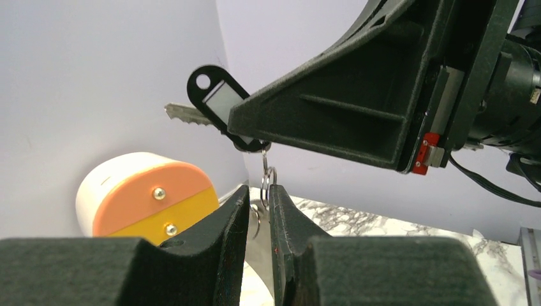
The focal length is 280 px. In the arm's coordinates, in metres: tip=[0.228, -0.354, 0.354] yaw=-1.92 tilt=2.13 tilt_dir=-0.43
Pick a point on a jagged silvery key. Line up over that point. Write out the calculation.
Jagged silvery key: at (184, 114)
Where the gripper would land: (259, 190)
Gap right in the picture ≈ -0.031 m
Gap up in the picture ≈ 0.000 m
Picture right, in the arm's axes = (cos(yaw), sin(yaw)) = (cos(-1.92), sin(-1.92)) = (-0.342, -0.940)
Picture up, in the arm's axes = (-sin(yaw), cos(yaw)) = (0.940, -0.342)
Move = gap right * picture right + gap up * picture up = -0.031 * (-0.342, -0.940) + 0.000 * (0.940, -0.342) = (0.011, 0.029) m
New position = tip + move = (0.228, -0.354) + (0.011, 0.029) = (0.239, -0.325) m
Distance to move = sqrt(0.011^2 + 0.029^2) = 0.031 m
Lined up already (within 0.02 m)? 0.031 >= 0.02, so no
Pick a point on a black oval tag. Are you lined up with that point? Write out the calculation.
Black oval tag: at (217, 98)
Where the gripper would land: (259, 190)
Gap right in the picture ≈ -0.013 m
Gap up in the picture ≈ -0.002 m
Picture right, in the arm's axes = (cos(yaw), sin(yaw)) = (cos(-1.92), sin(-1.92)) = (-0.342, -0.940)
Picture up, in the arm's axes = (-sin(yaw), cos(yaw)) = (0.940, -0.342)
Move = gap right * picture right + gap up * picture up = -0.013 * (-0.342, -0.940) + (-0.002) * (0.940, -0.342) = (0.003, 0.013) m
New position = tip + move = (0.228, -0.354) + (0.003, 0.013) = (0.231, -0.341) m
Distance to move = sqrt(0.003^2 + 0.013^2) = 0.013 m
Lined up (within 0.02 m)? 0.013 < 0.02, so yes
